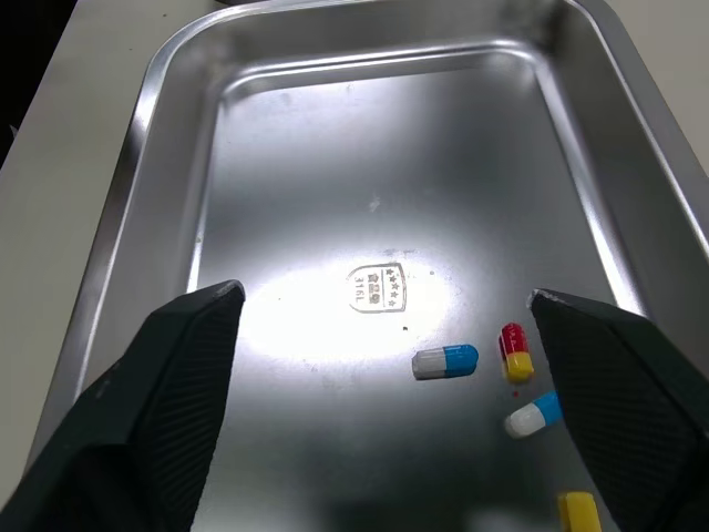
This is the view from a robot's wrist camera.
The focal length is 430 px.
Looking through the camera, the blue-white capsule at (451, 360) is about 14.6 cm away.
